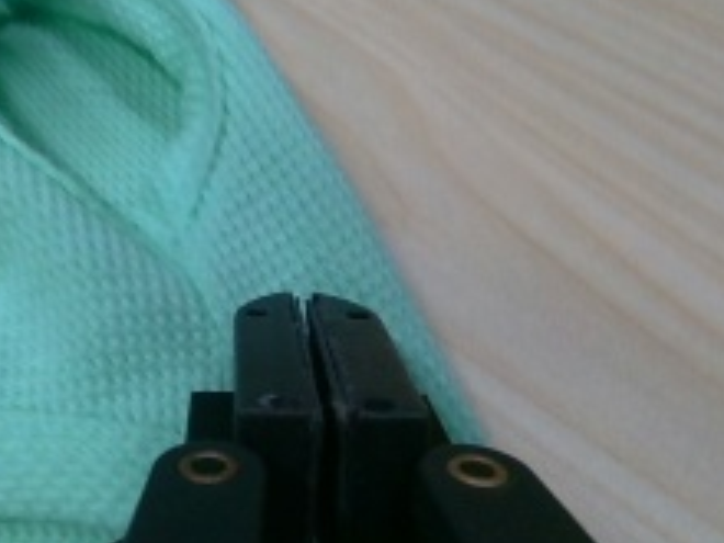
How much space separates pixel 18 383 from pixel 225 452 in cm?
3.8

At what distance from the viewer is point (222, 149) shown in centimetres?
11.4

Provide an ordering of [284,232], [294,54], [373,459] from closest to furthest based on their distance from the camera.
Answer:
1. [373,459]
2. [284,232]
3. [294,54]

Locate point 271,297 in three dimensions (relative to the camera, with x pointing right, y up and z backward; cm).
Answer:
(-1.2, -0.4, -9.5)

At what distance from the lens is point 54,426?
0.085 meters

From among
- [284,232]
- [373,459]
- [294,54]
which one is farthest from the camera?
[294,54]

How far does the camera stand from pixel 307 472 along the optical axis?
0.071 meters

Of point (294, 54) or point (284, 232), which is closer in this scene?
point (284, 232)

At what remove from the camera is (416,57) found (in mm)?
157

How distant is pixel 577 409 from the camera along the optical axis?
0.123 meters

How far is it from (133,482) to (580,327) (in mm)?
82

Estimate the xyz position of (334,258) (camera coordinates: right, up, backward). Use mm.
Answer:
(-4, 2, -105)

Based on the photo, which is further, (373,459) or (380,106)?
(380,106)

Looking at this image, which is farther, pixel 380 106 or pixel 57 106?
pixel 380 106

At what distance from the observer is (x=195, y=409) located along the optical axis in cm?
7.8

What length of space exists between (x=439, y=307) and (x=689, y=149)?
2.48 inches

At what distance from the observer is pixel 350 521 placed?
0.233 ft

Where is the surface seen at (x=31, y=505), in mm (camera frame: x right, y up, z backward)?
(-40, -28, -80)

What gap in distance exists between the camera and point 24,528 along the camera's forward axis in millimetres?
82

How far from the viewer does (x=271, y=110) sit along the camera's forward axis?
121mm

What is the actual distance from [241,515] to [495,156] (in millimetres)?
104

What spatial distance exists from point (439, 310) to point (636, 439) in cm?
3.7

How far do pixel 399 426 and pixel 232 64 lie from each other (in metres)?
0.079
